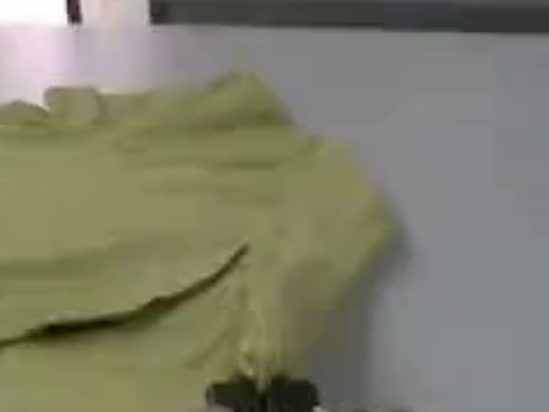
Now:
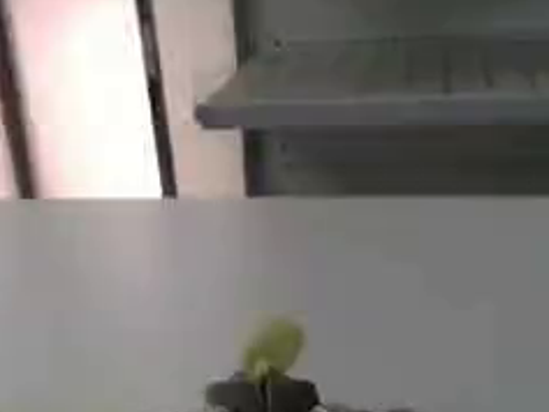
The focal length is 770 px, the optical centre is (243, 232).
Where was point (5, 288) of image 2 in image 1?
out of view
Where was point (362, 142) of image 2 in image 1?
[259, 25]
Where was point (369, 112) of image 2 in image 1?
out of view
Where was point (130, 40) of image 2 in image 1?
out of view
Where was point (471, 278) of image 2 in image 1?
[291, 72]
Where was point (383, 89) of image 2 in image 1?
out of view
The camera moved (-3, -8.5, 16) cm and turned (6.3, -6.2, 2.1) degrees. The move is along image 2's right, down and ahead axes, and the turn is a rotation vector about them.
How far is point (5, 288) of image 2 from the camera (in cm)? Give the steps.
In image 1: out of view, so can't triangulate
Estimated depth ≈ 47.5 cm
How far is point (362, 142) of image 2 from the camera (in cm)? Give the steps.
In image 1: (259, 25)
Lens distortion: small
With the camera's turn undone = (259, 25) rotated by (-6.3, 6.2, -2.1) degrees = (336, 110)
Shift in y = 110 - 142 = -32 px
Pixels from centre = 110 - 232 = -122 px
Depth = (focal length · move down - pixels from centre · move ahead) / shift = (770 · (-8.5) - (-122) · 16) / (-32) = (-6545 - (-1952)) / (-32) = -4593 / (-32) = 143.5 cm
